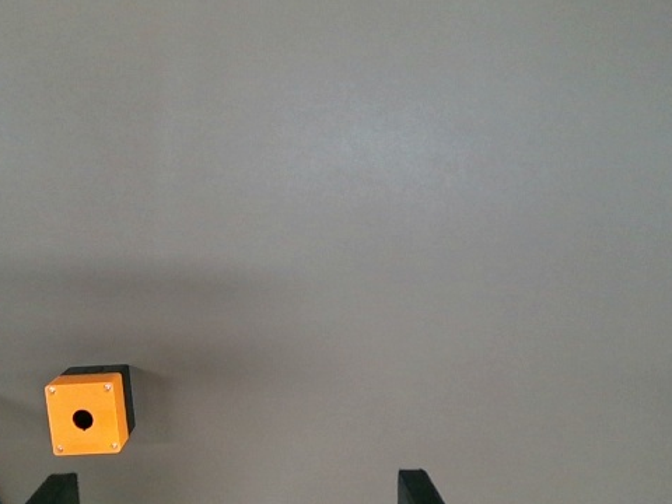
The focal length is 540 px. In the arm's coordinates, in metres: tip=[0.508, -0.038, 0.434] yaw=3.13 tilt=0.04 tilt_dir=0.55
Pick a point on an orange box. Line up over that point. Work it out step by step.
Orange box: at (90, 399)
Going straight down, the gripper lands at: (275, 281)
Error right in the image: about -0.191 m
Error up in the image: about -0.113 m
Image right, in the arm's axes = (cos(yaw), sin(yaw)) = (cos(3.13), sin(3.13)) = (-1.000, 0.012)
Image up, in the arm's axes = (-sin(yaw), cos(yaw)) = (-0.012, -1.000)
Move = error right * image right + error up * image up = -0.191 * (-1.000, 0.012) + (-0.113) * (-0.012, -1.000) = (0.192, 0.111) m
New position = tip + move = (0.508, -0.038) + (0.192, 0.111) = (0.700, 0.073) m
Distance to move = sqrt(0.192^2 + 0.111^2) = 0.222 m
Already lined up (within 0.02 m)? 0.222 >= 0.02, so no
